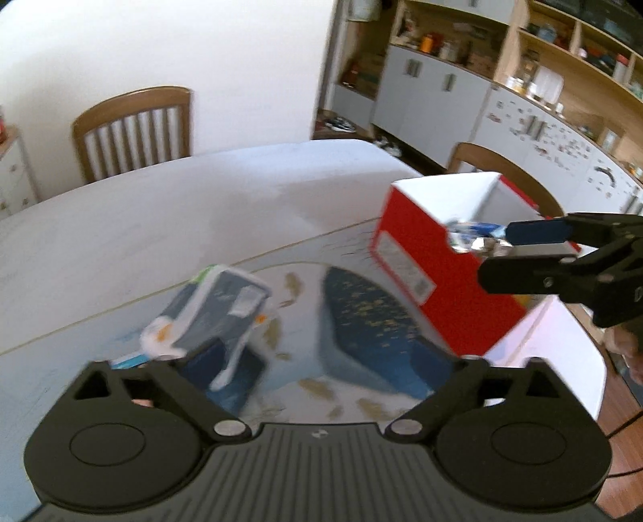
The distance between the lens and the packet at pixel (217, 309) is 244 millimeters.
The z-distance from the camera to the box at pixel (438, 277) is 309 millimeters.
In this image, the depth of the point at (453, 95) is roughly 1773 millimeters.
The point at (480, 40) has a depth from the camera of 1599 millimeters.
The z-distance from the camera to the point at (94, 151) is 764 millimeters.
Of the point at (189, 183) and the point at (87, 160), the one sitting further away is the point at (87, 160).
Measured in 3D, the distance from the box at pixel (438, 277) to the point at (480, 40) is 2510 millimeters.
The point at (226, 63) is at a depth of 909 millimeters.
